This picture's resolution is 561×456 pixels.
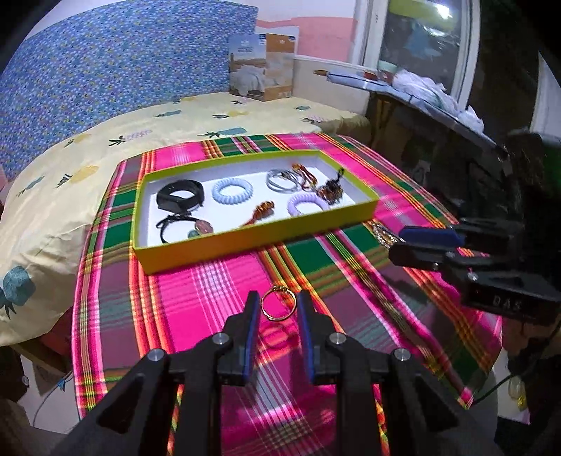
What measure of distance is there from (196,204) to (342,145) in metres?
0.383

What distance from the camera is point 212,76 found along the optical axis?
1.185 meters

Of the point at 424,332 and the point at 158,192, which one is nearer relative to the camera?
the point at 424,332

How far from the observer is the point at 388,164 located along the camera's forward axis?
43.1 cm

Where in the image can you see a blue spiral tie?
(231, 191)

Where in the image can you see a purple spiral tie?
[305,205]

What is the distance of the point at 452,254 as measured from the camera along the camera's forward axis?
4.20 inches

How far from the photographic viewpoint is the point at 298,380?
0.129 m

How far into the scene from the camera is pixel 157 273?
0.580ft

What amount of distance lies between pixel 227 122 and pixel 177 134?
0.712 feet

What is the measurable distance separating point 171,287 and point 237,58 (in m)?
1.656

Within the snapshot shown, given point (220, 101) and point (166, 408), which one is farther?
point (220, 101)

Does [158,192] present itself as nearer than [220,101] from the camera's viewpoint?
Yes

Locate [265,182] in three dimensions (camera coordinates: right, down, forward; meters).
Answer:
(-0.018, -0.084, 0.303)

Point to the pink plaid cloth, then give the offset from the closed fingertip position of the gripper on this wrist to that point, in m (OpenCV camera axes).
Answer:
(217,301), offset (-0.049, 0.015, 0.038)

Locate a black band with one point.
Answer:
[180,195]

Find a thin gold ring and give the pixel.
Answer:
(280, 288)

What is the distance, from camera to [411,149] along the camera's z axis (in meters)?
1.122

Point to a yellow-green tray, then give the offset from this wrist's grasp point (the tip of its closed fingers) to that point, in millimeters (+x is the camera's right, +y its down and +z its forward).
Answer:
(245, 241), offset (-30, -34, 68)

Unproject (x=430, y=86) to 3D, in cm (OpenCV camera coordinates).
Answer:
(55.5, -55.8, 47.5)

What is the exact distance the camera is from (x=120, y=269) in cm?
17.1

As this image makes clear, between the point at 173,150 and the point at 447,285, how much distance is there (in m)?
0.505

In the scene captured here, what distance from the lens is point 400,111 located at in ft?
3.082
